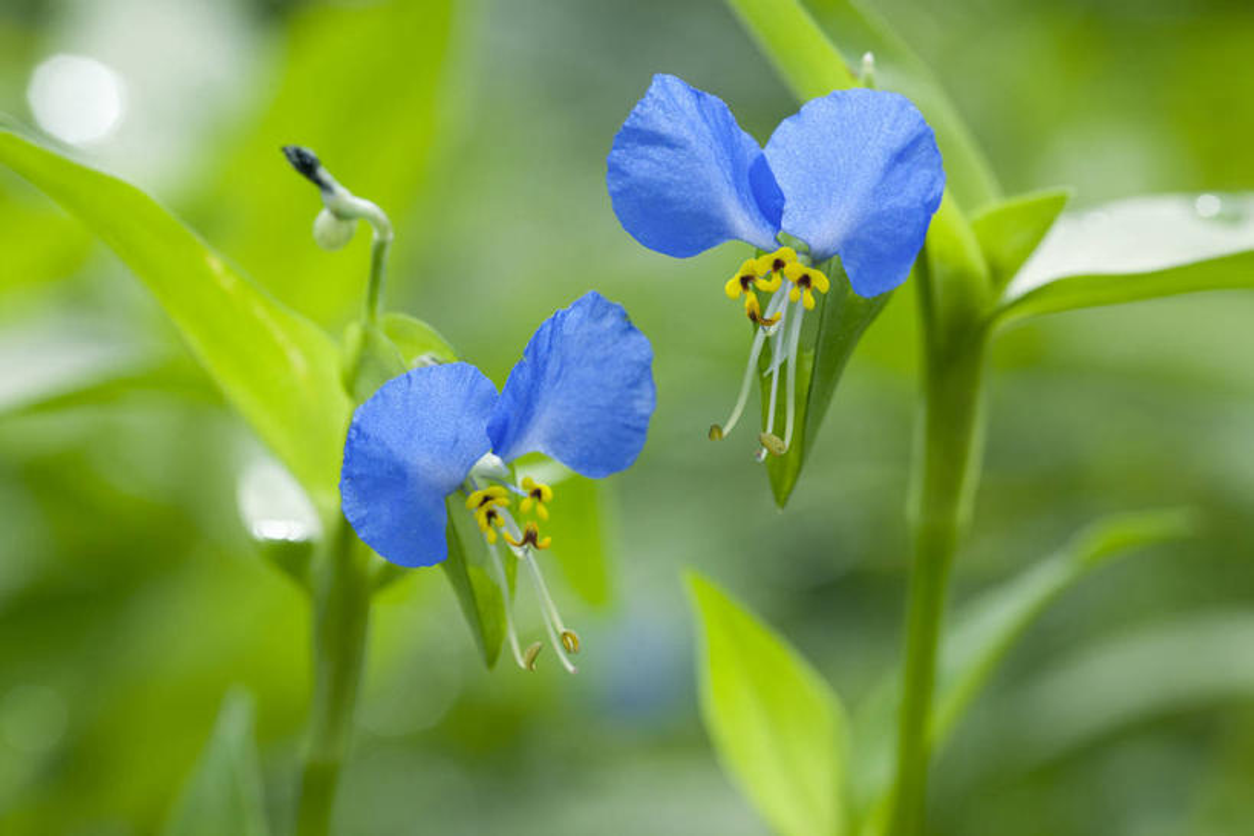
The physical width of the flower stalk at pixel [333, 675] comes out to 0.3 cm.
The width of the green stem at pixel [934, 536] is 0.3 cm.
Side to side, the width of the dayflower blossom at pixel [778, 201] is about 2.3 cm.
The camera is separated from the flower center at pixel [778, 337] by 14.6 cm.
